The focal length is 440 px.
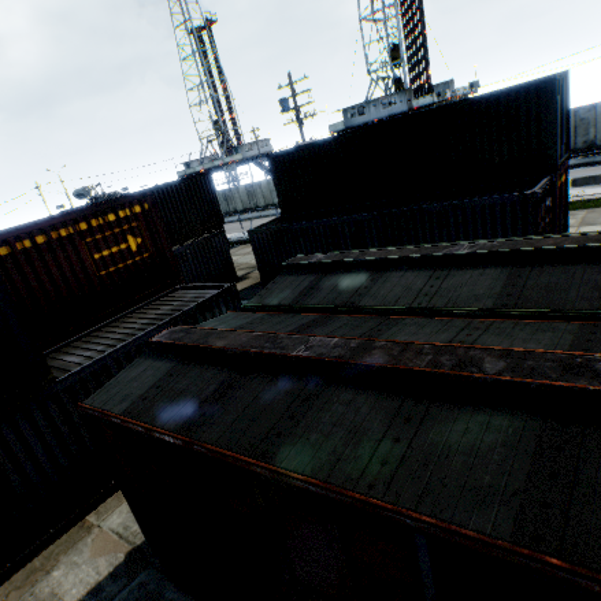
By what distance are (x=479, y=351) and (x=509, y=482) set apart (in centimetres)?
145

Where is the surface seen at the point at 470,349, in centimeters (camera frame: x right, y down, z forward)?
(163, 50, 431)

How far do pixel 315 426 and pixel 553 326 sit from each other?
2.94 metres

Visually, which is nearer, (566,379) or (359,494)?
(359,494)

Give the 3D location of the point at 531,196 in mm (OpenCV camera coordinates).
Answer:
(6924, -3054, 13943)

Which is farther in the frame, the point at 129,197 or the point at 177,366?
the point at 129,197

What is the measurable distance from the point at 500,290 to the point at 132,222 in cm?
1034

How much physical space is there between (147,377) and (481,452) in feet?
14.9

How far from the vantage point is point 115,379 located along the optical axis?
6.37 metres

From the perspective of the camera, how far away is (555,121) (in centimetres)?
1523

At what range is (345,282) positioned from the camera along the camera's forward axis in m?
7.98

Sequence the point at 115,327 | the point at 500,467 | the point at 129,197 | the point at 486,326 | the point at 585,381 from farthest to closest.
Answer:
the point at 129,197 → the point at 115,327 → the point at 486,326 → the point at 585,381 → the point at 500,467

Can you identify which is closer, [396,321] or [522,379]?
[522,379]

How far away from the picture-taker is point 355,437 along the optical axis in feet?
12.7

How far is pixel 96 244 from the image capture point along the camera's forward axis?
39.1 feet

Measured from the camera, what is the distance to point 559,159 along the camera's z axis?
629 inches

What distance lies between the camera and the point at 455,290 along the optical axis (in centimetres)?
654

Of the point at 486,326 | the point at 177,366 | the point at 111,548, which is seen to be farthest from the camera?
the point at 111,548

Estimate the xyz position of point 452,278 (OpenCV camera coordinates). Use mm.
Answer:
(2295, -298, 6879)

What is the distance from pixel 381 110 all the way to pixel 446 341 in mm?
44278

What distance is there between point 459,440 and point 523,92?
51.0ft

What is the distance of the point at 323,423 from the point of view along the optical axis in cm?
414

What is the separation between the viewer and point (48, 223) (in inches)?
430
